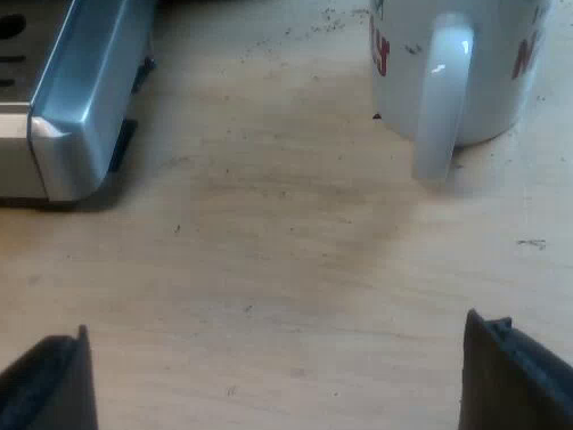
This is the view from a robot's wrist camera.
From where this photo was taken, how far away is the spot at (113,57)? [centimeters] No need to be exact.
34 cm
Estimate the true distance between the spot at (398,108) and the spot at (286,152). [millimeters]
60 mm
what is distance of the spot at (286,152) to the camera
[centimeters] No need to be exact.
36 cm
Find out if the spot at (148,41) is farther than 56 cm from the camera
no
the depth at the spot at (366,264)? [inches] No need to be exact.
12 in
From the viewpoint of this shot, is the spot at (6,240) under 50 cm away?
yes
